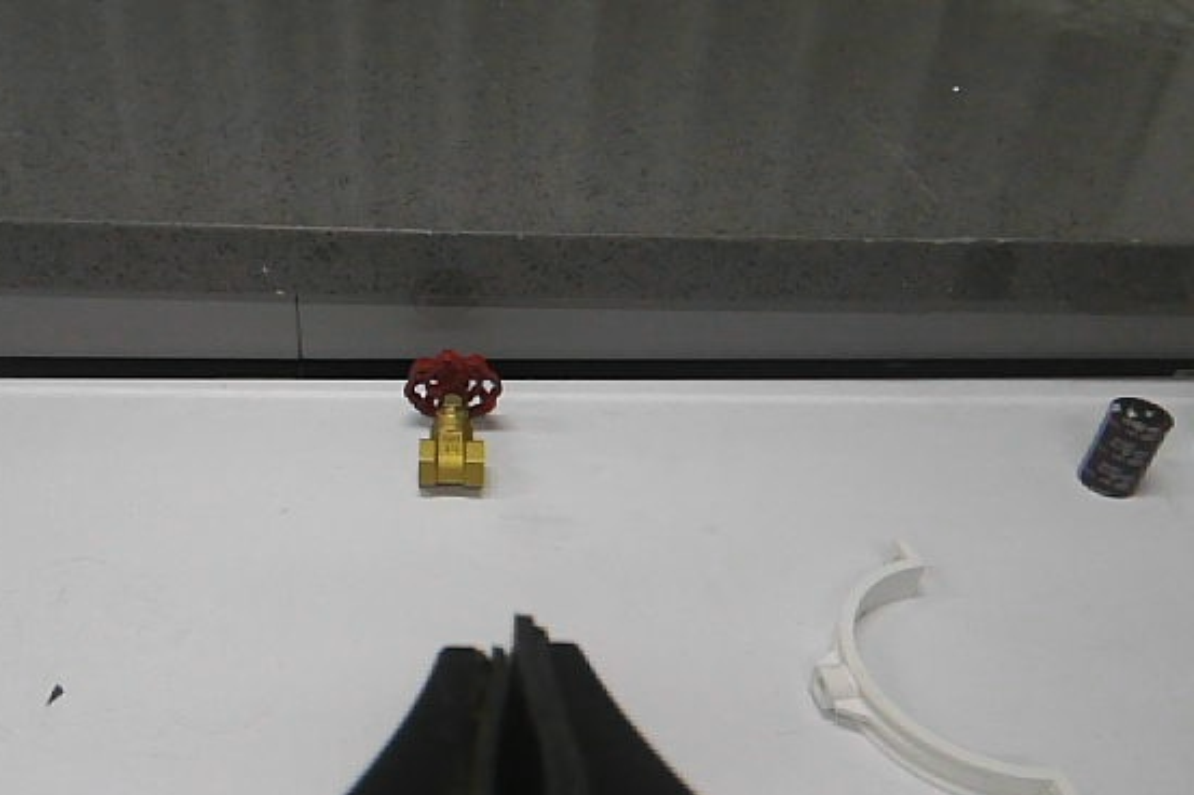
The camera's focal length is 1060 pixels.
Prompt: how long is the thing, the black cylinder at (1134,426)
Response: 53 mm.

